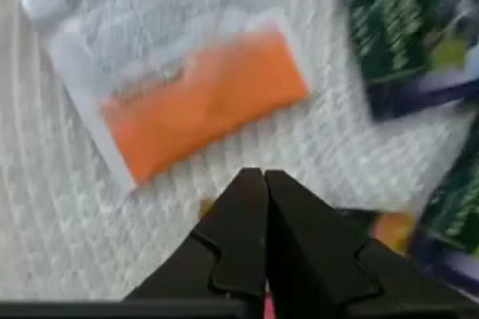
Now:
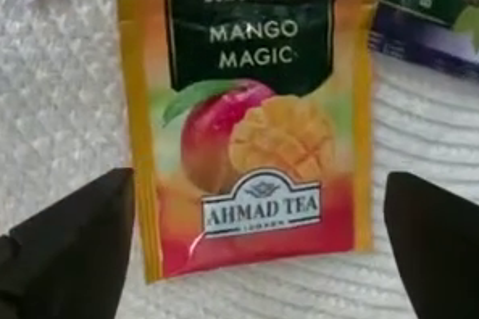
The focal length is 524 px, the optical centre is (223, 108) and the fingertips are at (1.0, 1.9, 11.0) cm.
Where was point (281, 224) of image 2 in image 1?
out of view
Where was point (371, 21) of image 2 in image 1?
[406, 242]
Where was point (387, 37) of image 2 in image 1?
[414, 258]
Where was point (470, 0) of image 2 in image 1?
out of view
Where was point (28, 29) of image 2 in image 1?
[117, 214]
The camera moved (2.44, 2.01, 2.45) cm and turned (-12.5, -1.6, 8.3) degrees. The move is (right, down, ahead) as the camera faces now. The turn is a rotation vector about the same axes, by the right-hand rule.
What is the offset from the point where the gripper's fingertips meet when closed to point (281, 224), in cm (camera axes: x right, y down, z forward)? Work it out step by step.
Same point in image 1: out of view, so can't triangulate
Depth by eye ≈ 14.9 cm
Right of the camera = (x − centre x) × depth ÷ focal length = (281 − 223) × 14.9 ÷ 524 = 1.6 cm
Down from the camera = (y − centre y) × depth ÷ focal length = (224 − 108) × 14.9 ÷ 524 = 3.3 cm
From the fingertips = (right, down, depth) − fingertips = (1.6, 3.3, 14.9) − (1.0, 1.9, 11.0) = (0.6, 1.4, 3.9) cm
Would closing now pinch that exact spot? no
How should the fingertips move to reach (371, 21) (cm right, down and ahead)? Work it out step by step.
Same point in image 1: (406, 242)
Lens distortion: small
Corrected for the turn = (406, 242) rotated by (12.5, 1.6, -8.3) degrees = (427, 98)
Parallax in y = 98 − 21 = 77 px
Pixels from centre = 98 − 108 = -10 px
Depth = (focal length × move down − pixels from centre × move ahead) ÷ parallax = (524 × 2.01 − (-10) × 2.45) ÷ 77 = (1053.24 − (-24.5)) ÷ 77 = 1077.74 ÷ 77 = 14.0 cm
Right of the camera = (x − centre x) × depth ÷ focal length = (371 − 223) × 14.0 ÷ 524 = 4.0 cm
Down from the camera = (y − centre y) × depth ÷ focal length = (21 − 108) × 14.0 ÷ 524 = -2.3 cm
From the fingertips = (right, down, depth) − fingertips = (4.0, -2.3, 14.0) − (1.0, 1.9, 11.0) = (3.0, -4.2, 3.0) cm
Would closing now pinch that exact spot? no
